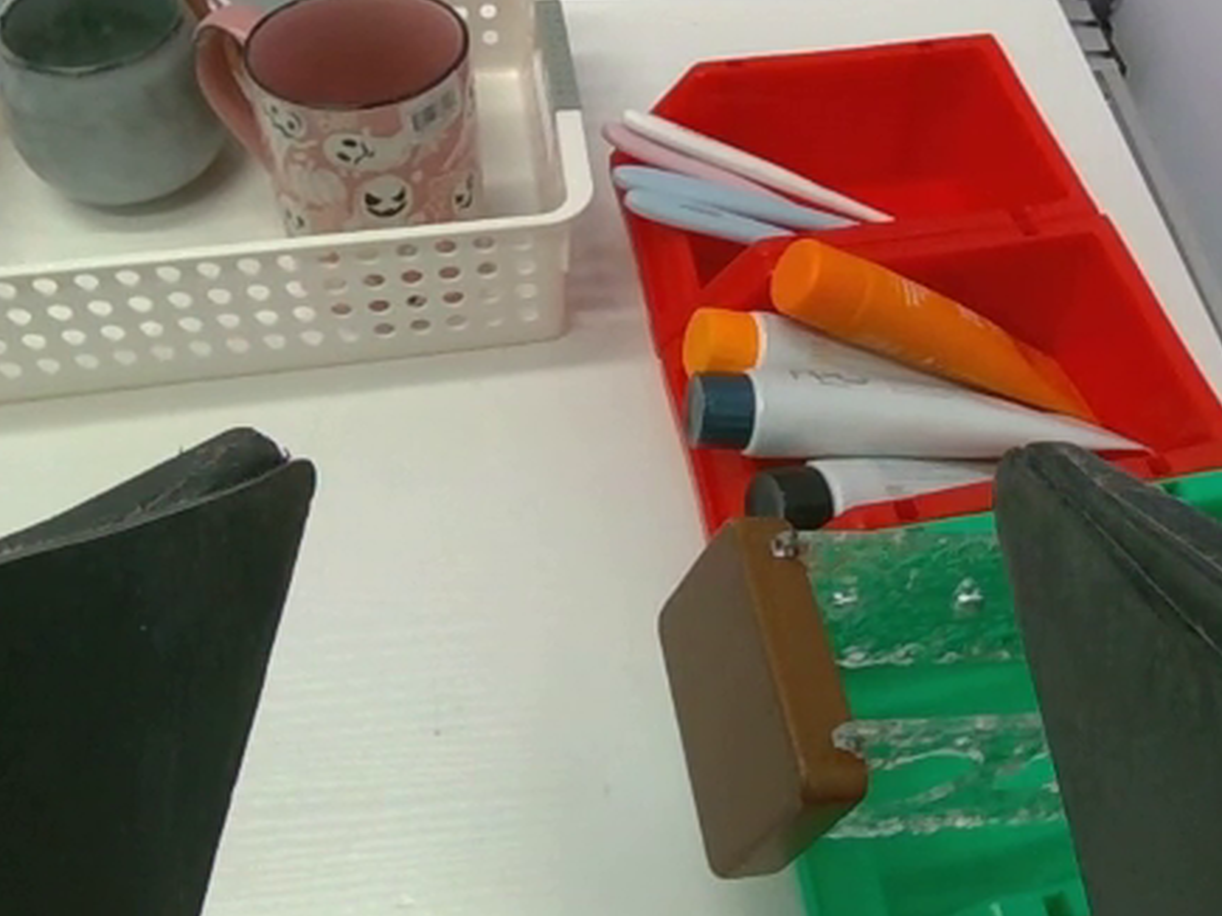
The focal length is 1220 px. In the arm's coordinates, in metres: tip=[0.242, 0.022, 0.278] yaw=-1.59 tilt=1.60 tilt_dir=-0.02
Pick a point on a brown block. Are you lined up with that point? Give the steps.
Brown block: at (748, 653)
Going straight down, the gripper lands: below the image
Offset right in the image ≈ 0.028 m
Offset up in the image ≈ 0.055 m
Image right, in the arm's axes = (cos(yaw), sin(yaw)) = (cos(-1.59), sin(-1.59)) = (-0.019, -1.000)
Image up, in the arm's axes = (-sin(yaw), cos(yaw)) = (1.000, -0.019)
Move = offset right · image right + offset up · image up = 0.028 · (-0.019, -1.000) + 0.055 · (1.000, -0.019) = (0.054, -0.029) m
New position = tip + move = (0.242, 0.022) + (0.054, -0.029) = (0.296, -0.007) m
Distance to move = √(0.054² + (-0.029)²) = 0.061 m
Lined up (within 0.02 m)? 0.061 ≥ 0.02, so no
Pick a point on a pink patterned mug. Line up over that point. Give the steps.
Pink patterned mug: at (332, 77)
Going straight down, the gripper lands: below the image
Offset right in the image ≈ -0.119 m
Offset up in the image ≈ 0.283 m
Image right, in the arm's axes = (cos(yaw), sin(yaw)) = (cos(-1.59), sin(-1.59)) = (-0.019, -1.000)
Image up, in the arm's axes = (-sin(yaw), cos(yaw)) = (1.000, -0.019)
Move = offset right · image right + offset up · image up = -0.119 · (-0.019, -1.000) + 0.283 · (1.000, -0.019) = (0.285, 0.114) m
New position = tip + move = (0.242, 0.022) + (0.285, 0.114) = (0.527, 0.136) m
Distance to move = √(0.285² + 0.114²) = 0.307 m
Lined up already (within 0.02 m)? 0.307 ≥ 0.02, so no
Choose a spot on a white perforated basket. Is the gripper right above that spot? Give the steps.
White perforated basket: at (9, 293)
Going straight down, the gripper lands: below the image
Offset right in the image ≈ -0.234 m
Offset up in the image ≈ 0.213 m
Image right, in the arm's axes = (cos(yaw), sin(yaw)) = (cos(-1.59), sin(-1.59)) = (-0.019, -1.000)
Image up, in the arm's axes = (-sin(yaw), cos(yaw)) = (1.000, -0.019)
Move = offset right · image right + offset up · image up = -0.234 · (-0.019, -1.000) + 0.213 · (1.000, -0.019) = (0.217, 0.230) m
New position = tip + move = (0.242, 0.022) + (0.217, 0.230) = (0.459, 0.252) m
Distance to move = √(0.217² + 0.230²) = 0.316 m
Lined up (within 0.02 m)? 0.316 ≥ 0.02, so no
